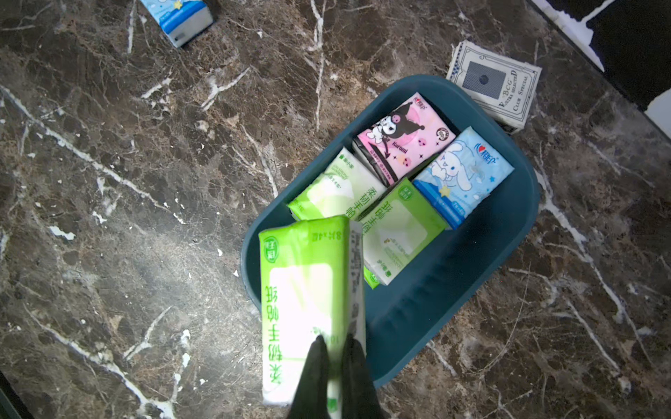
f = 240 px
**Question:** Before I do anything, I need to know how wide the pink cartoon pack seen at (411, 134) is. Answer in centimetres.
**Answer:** about 5.1cm

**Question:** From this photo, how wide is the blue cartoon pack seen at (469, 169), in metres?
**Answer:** about 0.051m

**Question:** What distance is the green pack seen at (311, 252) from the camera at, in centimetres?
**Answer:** about 9.9cm

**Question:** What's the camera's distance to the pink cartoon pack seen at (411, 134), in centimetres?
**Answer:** about 20.6cm

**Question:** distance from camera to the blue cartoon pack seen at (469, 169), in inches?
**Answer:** about 8.1in

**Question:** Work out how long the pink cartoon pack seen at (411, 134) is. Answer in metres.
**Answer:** about 0.074m

